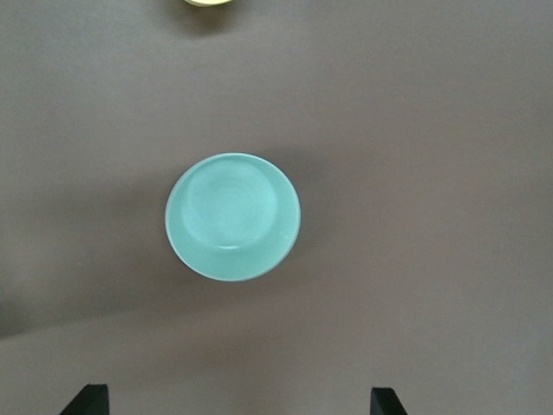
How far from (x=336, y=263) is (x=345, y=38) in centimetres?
22.6

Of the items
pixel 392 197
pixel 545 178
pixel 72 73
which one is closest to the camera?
pixel 72 73

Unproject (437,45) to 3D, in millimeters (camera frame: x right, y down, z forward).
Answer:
(156, -157, 437)

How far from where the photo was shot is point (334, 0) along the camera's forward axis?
0.406 metres

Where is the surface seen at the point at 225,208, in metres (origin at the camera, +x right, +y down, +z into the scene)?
(-0.050, 0.001, 0.434)

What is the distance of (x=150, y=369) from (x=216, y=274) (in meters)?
0.149

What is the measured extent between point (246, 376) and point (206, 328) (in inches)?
3.12

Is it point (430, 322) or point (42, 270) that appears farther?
point (430, 322)

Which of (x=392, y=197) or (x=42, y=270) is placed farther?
(x=392, y=197)

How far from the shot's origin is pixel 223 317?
0.469m

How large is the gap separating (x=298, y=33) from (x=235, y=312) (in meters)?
0.284

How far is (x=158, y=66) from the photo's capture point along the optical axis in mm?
389

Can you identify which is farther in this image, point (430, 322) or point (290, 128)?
point (430, 322)

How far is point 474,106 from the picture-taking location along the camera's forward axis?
464mm

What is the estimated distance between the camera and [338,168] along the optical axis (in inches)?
17.74

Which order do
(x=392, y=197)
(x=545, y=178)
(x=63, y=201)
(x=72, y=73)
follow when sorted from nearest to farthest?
1. (x=72, y=73)
2. (x=63, y=201)
3. (x=392, y=197)
4. (x=545, y=178)

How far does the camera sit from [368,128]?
446 mm

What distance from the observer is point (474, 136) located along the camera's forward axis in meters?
0.473

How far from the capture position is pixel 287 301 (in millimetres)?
479

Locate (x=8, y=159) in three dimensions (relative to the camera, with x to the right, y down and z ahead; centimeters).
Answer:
(-23.4, -4.2, 38.3)

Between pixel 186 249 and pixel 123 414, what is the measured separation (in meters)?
0.217

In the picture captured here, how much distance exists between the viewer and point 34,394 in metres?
0.447

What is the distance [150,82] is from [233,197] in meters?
0.128
